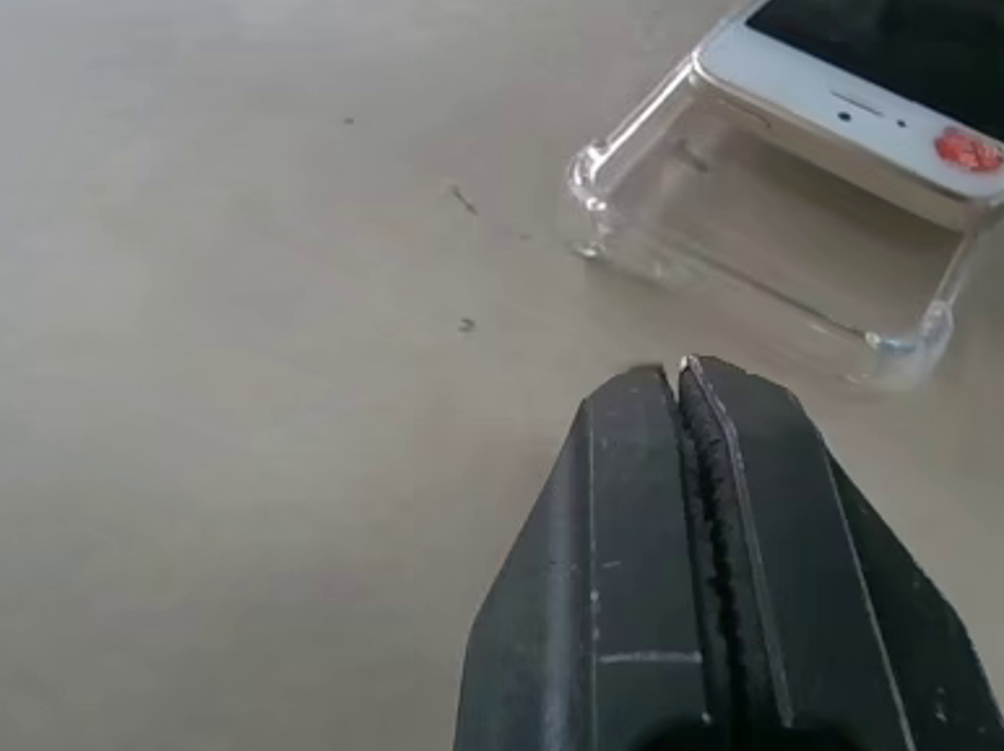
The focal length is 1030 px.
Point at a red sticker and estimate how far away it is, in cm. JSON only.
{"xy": [958, 149], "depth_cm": 16.2}
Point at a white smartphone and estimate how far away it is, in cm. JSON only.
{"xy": [924, 92], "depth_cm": 17.0}
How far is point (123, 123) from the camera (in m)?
0.167
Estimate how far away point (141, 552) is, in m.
0.120
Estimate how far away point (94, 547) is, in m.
0.120
